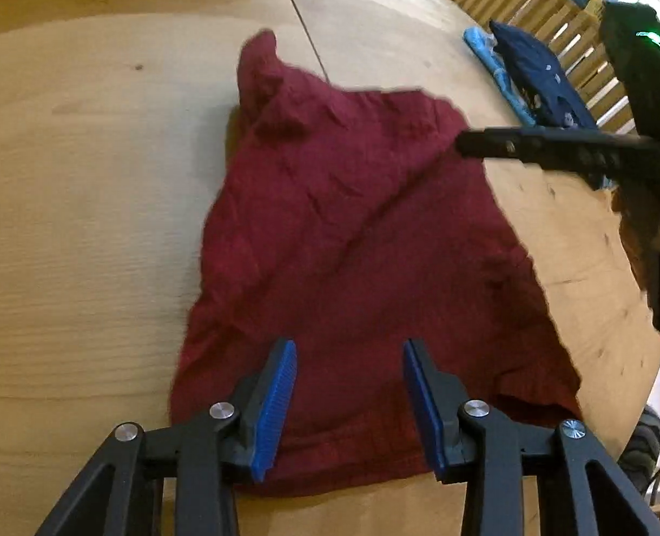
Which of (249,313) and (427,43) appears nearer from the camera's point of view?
(249,313)

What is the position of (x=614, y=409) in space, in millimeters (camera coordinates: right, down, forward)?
(267, 140, 213)

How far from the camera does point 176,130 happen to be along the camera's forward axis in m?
0.162

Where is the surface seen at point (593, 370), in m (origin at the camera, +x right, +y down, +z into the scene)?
(0.230, 0.094, 0.219)

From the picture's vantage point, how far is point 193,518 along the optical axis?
1.75 inches

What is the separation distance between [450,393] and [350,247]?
99mm

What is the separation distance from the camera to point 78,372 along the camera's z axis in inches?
3.84

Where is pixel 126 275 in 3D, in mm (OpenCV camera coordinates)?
(-85, 3, 122)

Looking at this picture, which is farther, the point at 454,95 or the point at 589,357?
the point at 454,95

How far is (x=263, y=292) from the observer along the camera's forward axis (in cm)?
14.0

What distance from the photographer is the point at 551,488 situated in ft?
0.174

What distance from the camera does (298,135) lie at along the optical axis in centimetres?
18.3

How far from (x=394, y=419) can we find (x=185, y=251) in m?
0.117

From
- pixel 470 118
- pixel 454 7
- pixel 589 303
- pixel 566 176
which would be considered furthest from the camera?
pixel 454 7

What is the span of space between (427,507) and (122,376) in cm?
14.4

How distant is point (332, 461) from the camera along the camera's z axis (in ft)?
0.394

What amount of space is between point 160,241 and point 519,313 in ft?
0.686

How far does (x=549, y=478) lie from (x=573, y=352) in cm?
21.6

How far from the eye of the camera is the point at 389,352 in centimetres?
15.1

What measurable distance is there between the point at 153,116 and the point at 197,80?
4.6 centimetres

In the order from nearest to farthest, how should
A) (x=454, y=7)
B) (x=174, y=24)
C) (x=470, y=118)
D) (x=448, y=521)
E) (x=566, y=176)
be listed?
1. (x=448, y=521)
2. (x=174, y=24)
3. (x=470, y=118)
4. (x=566, y=176)
5. (x=454, y=7)

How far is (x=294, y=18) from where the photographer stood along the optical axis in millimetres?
275
